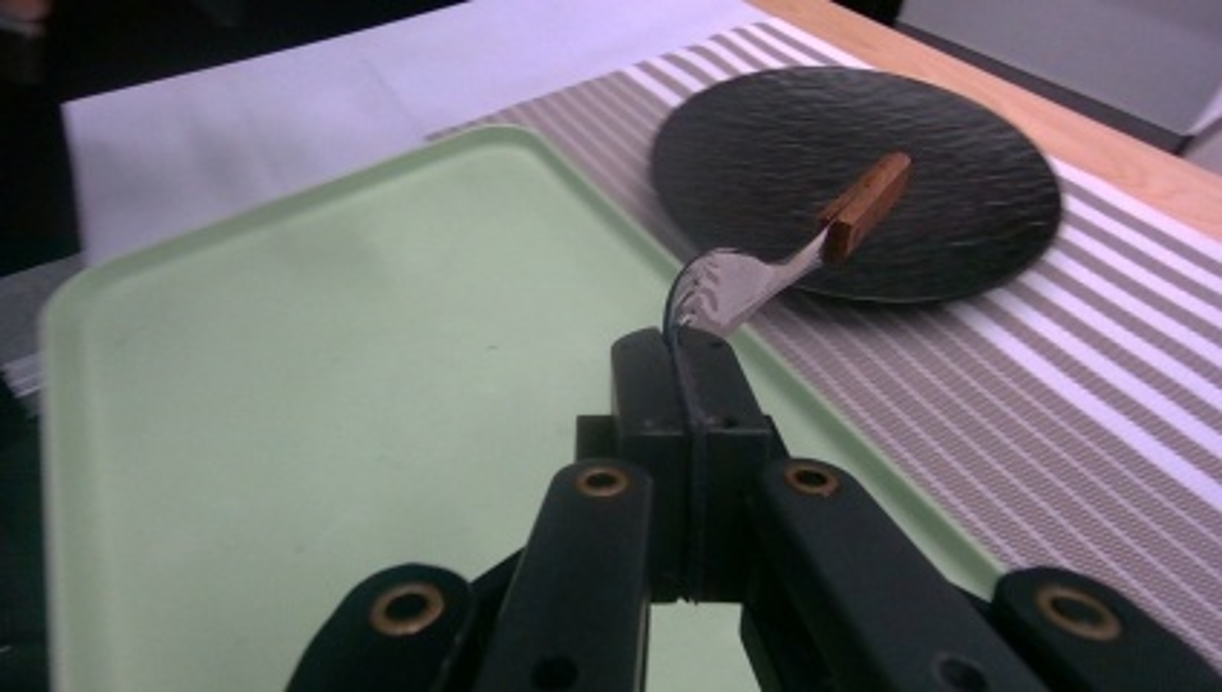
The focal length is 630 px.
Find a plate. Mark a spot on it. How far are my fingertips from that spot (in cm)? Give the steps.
Where the fingertips would meet: pixel (659, 382), depth ≈ 11.2 cm
Plate: pixel (952, 160), depth ≈ 35.0 cm
Forward = object depth - fingertip depth = 35.0 - 11.2 = 23.8 cm
Right of the fingertips ≈ 18.3 cm
Down from the fingertips ≈ -11.1 cm
Total distance = sqrt(forward^2 + right^2 + down^2) = sqrt(23.8^2 + 18.3^2 + (-11.1)^2) = 32.0 cm
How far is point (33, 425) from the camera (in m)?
0.272
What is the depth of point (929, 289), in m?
0.274
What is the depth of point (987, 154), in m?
0.347
